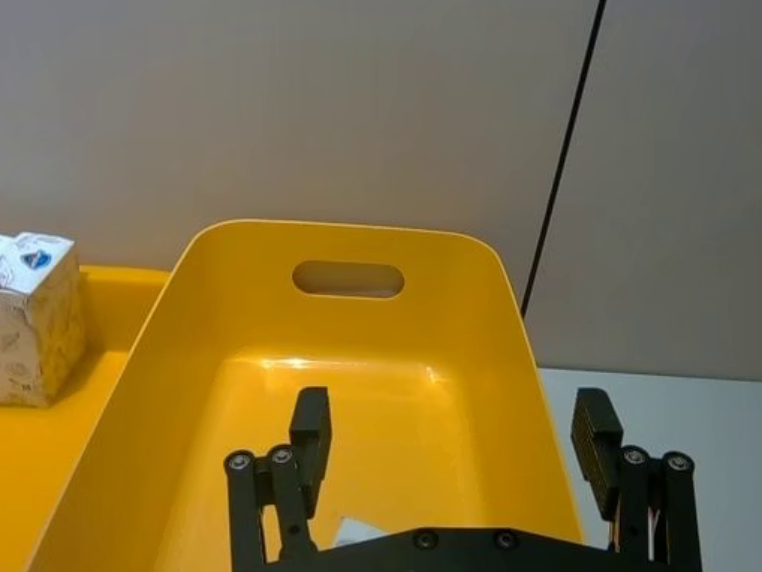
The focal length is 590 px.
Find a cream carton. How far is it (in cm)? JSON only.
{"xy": [27, 310], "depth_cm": 34.2}
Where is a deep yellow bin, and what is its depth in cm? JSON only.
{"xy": [425, 367], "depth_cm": 46.2}
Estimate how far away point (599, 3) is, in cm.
33.1
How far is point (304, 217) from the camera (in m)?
0.406
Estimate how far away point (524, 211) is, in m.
0.405
